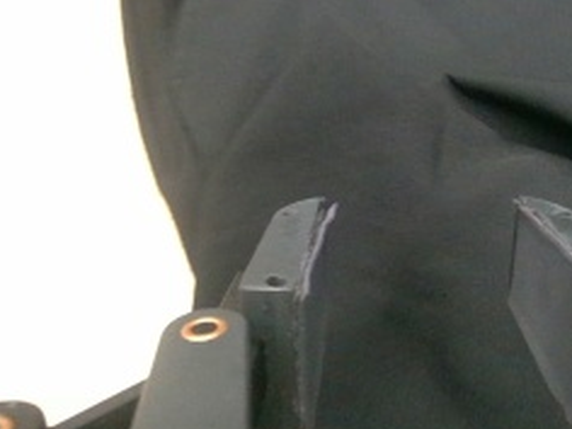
Tell me: pixel (x=544, y=236) or pixel (x=359, y=23), which is nearer the camera?
(a) pixel (x=359, y=23)
(b) pixel (x=544, y=236)
(b)

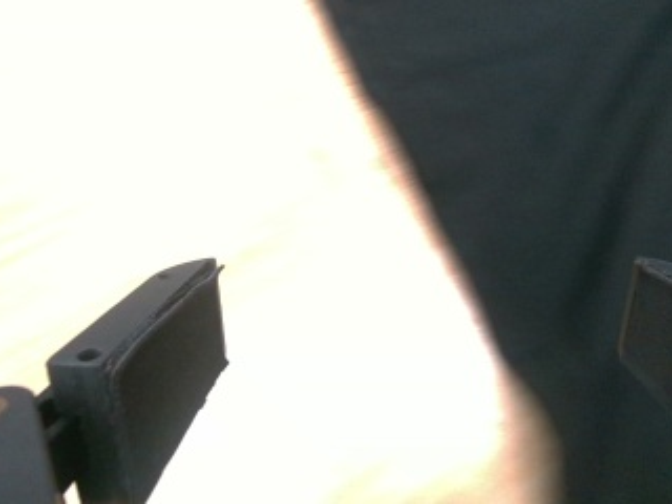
Tell me: pixel (x=124, y=53) or pixel (x=505, y=135), which is nearer the camera?
(a) pixel (x=124, y=53)
(b) pixel (x=505, y=135)
(b)

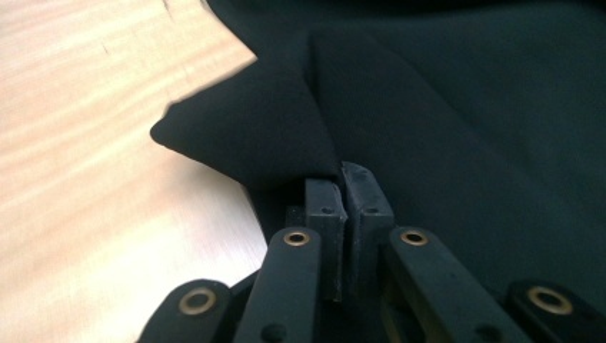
Tell me: pixel (x=518, y=57) or pixel (x=75, y=265), which is nearer the camera?
(a) pixel (x=75, y=265)
(b) pixel (x=518, y=57)
(a)

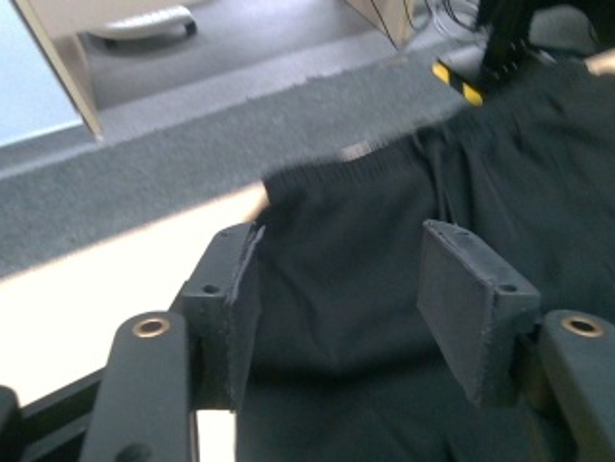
Tell me: pixel (x=147, y=147) or pixel (x=195, y=230), which is nearer the camera?
(a) pixel (x=195, y=230)
(b) pixel (x=147, y=147)
(a)

